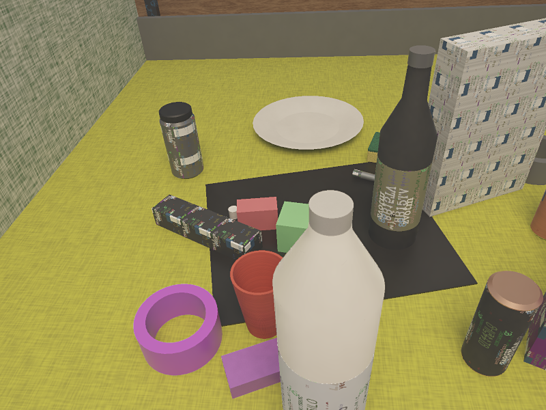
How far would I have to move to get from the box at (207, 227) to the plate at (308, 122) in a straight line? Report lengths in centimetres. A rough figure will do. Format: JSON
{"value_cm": 44}

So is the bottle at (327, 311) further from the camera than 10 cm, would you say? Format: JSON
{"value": true}

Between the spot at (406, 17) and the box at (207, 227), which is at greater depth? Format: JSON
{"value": "spot at (406, 17)"}

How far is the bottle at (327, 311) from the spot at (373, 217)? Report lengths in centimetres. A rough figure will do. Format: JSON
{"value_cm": 39}

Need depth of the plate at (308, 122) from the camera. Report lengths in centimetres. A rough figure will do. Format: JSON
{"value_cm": 101}

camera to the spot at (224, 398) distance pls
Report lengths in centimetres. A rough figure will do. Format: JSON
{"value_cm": 51}

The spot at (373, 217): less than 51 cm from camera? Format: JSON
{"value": false}

